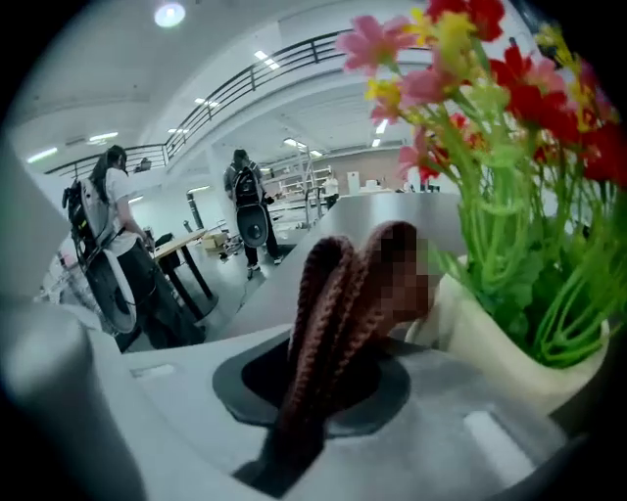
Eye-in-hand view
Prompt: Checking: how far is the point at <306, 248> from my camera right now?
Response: approximately 31.4 cm

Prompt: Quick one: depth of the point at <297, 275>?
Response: approximately 22.3 cm

